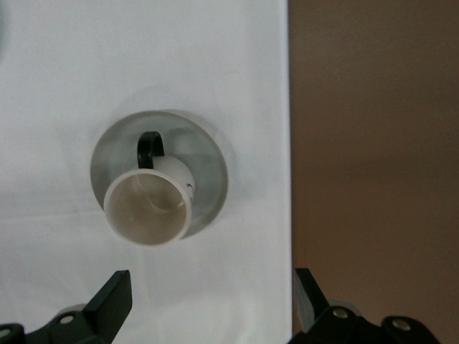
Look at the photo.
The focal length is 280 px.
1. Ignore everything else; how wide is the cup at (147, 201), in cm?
My estimate is 8.9 cm.
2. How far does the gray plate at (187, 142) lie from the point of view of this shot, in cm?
Looks like 35.9 cm.
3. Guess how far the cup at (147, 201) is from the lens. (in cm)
Close to 37.5 cm.
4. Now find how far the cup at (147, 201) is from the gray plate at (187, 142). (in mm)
Straight line: 97 mm.
